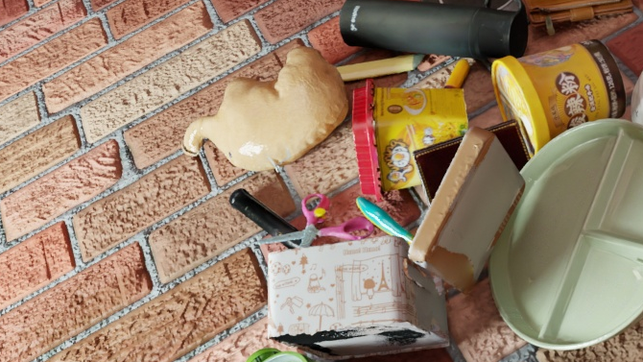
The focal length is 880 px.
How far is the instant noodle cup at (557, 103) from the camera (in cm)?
96.6
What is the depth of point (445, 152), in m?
0.923
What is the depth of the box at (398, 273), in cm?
81.7
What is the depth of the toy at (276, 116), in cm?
109.6
